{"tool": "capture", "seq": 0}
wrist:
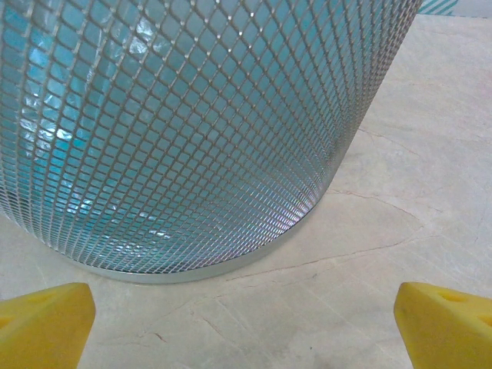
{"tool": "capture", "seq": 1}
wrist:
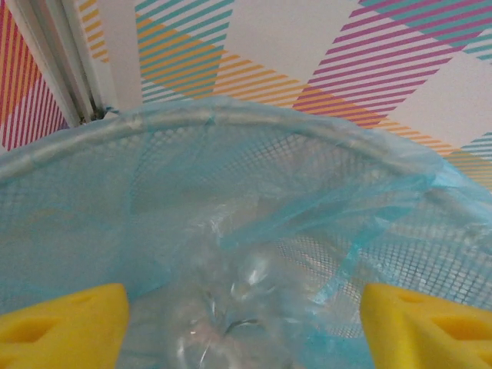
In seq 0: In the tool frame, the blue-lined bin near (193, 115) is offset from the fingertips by 1.3 cm left, 5.4 cm up and 1.0 cm forward.
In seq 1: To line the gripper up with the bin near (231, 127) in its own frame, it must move 3.9 cm up.
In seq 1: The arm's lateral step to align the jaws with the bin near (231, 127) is 0.5 cm left.
